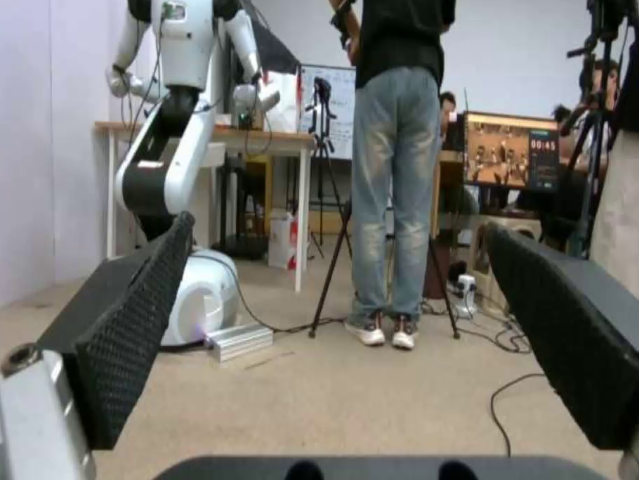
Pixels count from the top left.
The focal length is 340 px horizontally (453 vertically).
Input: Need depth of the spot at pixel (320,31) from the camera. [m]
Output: 3.675 m
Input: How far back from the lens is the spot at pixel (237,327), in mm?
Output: 1296 mm
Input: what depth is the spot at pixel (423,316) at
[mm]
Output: 1661 mm
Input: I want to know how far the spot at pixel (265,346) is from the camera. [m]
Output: 1.272 m
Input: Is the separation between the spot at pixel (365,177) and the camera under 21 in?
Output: no
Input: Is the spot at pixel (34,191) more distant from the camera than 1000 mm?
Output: yes
